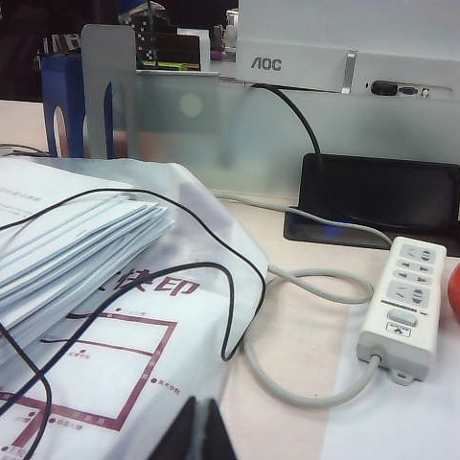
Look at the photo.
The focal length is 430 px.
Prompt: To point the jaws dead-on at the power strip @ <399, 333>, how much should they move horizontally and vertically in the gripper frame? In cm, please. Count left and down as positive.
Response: [-12.8, 15.5]

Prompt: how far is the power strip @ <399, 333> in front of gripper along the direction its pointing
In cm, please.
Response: 19.6

